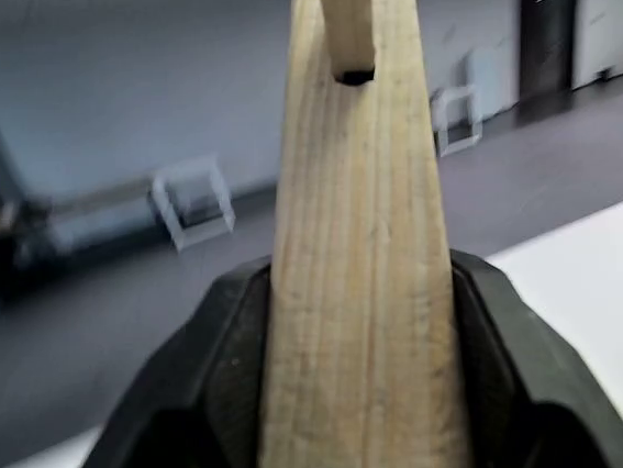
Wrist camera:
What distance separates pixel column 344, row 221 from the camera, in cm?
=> Its depth is about 8.0 centimetres.
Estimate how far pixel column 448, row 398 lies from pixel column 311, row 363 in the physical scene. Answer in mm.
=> That's roughly 28 millimetres.
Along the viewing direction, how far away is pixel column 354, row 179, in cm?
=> About 8.4 centimetres from the camera.
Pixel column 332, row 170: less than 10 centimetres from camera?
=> yep
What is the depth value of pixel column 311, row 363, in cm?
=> Estimated at 6.9 centimetres.
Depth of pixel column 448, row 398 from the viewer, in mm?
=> Close to 63 millimetres.
